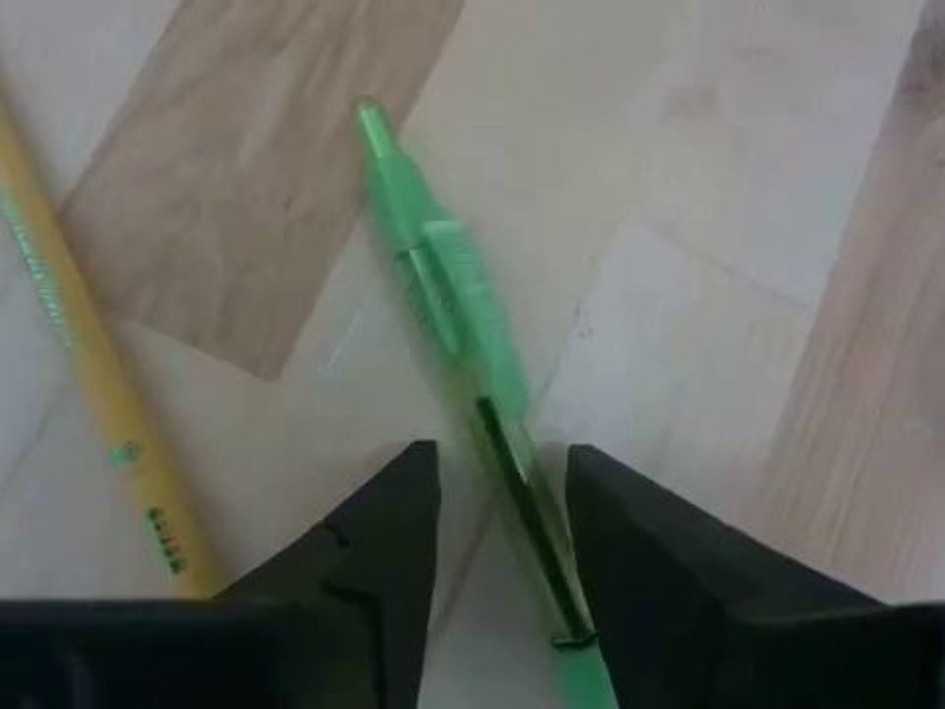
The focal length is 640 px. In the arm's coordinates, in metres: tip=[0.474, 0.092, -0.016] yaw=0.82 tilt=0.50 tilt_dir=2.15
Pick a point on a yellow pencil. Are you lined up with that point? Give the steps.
Yellow pencil: pixel (46, 296)
Going straight down, the gripper lands at: (503, 467)
Offset right in the image: about -0.072 m
Offset up in the image: about 0.026 m
Image right, in the arm's axes = (cos(yaw), sin(yaw)) = (cos(0.82), sin(0.82)) = (0.682, 0.731)
Image up, in the arm's axes = (-sin(yaw), cos(yaw)) = (-0.731, 0.682)
Move = offset right * image right + offset up * image up = -0.072 * (0.682, 0.731) + 0.026 * (-0.731, 0.682) = (-0.068, -0.035) m
Goal = tip + move = (0.474, 0.092) + (-0.068, -0.035) = (0.406, 0.057) m
Distance to move = sqrt((-0.068)^2 + (-0.035)^2) = 0.076 m
Lined up (within 0.02 m)? 0.076 >= 0.02, so no
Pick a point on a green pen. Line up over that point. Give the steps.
Green pen: pixel (451, 314)
Going straight down, the gripper lands at: (503, 467)
Offset right in the image: about -0.010 m
Offset up in the image: about 0.024 m
Image right, in the arm's axes = (cos(yaw), sin(yaw)) = (cos(0.82), sin(0.82)) = (0.682, 0.731)
Image up, in the arm's axes = (-sin(yaw), cos(yaw)) = (-0.731, 0.682)
Move = offset right * image right + offset up * image up = -0.010 * (0.682, 0.731) + 0.024 * (-0.731, 0.682) = (-0.024, 0.009) m
Goal = tip + move = (0.474, 0.092) + (-0.024, 0.009) = (0.450, 0.101) m
Distance to move = sqrt((-0.024)^2 + 0.009^2) = 0.026 m
Lined up before moving (within 0.02 m)? 0.026 >= 0.02, so no
